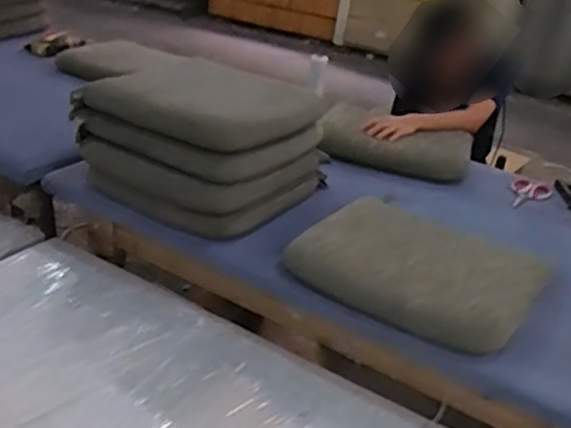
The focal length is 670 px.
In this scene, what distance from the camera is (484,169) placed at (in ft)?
6.418

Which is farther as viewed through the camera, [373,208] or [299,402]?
[373,208]

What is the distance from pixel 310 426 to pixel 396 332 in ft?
0.809

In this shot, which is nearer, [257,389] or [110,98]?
[257,389]

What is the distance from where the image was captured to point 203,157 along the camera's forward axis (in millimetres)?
1460

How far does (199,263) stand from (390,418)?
54.4 centimetres

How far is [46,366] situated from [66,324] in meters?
0.134

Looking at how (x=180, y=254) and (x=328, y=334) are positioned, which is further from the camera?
(x=180, y=254)

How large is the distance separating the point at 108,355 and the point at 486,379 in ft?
2.257

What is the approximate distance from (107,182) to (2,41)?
135.4 cm

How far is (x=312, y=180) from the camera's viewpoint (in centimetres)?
167.0

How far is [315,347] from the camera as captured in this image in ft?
7.736

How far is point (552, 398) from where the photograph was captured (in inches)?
45.70

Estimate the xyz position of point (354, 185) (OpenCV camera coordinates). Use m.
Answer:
(0.180, -0.073, 1.801)

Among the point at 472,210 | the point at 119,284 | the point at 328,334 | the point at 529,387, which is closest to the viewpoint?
the point at 529,387

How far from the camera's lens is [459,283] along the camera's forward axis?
1.273 m

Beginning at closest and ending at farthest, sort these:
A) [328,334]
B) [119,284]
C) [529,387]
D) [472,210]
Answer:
1. [529,387]
2. [328,334]
3. [119,284]
4. [472,210]

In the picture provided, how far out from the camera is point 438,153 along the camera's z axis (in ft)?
6.256

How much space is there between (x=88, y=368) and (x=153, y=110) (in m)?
0.576

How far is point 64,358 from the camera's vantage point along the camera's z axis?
47.46 inches

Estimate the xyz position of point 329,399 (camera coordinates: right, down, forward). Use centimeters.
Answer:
(8.1, 34.4, 124.5)

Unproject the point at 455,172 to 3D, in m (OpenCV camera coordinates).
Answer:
(0.461, -0.112, 1.897)

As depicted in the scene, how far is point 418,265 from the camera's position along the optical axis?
1320mm
